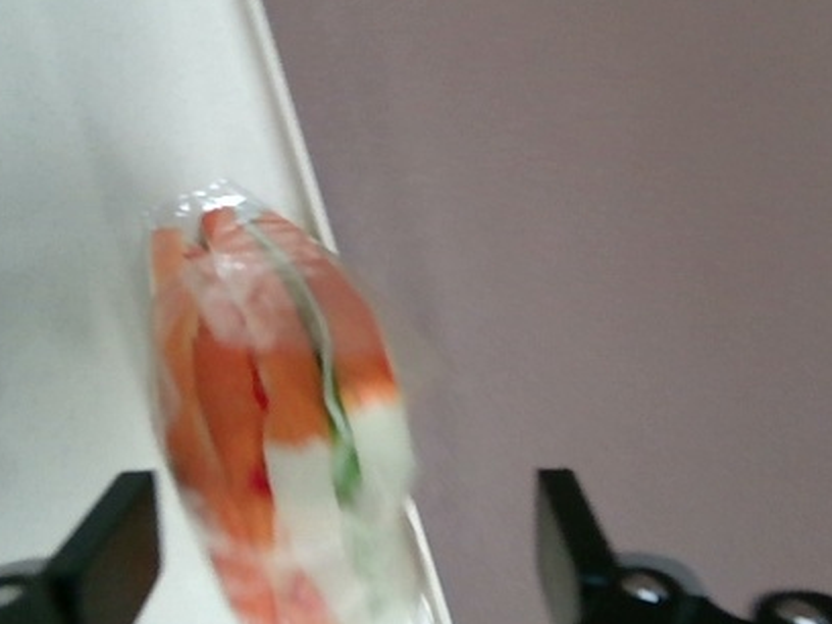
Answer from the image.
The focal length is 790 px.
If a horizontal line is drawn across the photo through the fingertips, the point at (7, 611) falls below it.
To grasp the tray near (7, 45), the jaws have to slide left.
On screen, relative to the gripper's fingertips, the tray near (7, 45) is higher.
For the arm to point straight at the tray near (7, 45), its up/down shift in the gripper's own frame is 9.5cm up.
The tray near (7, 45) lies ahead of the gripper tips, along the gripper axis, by 9.4cm.
